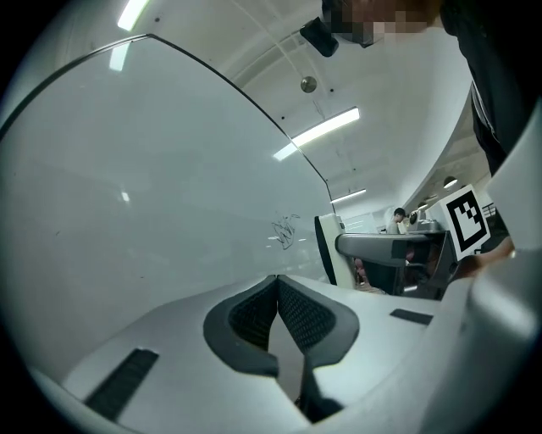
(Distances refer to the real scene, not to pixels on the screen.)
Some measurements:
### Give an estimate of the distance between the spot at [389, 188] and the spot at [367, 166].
1.88 metres

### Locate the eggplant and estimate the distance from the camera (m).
I don't see the eggplant anywhere in the frame.

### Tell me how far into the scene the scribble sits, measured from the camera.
0.31 metres

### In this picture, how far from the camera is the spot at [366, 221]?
4.41 metres

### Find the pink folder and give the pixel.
I can't answer that: there isn't a pink folder in the photo.

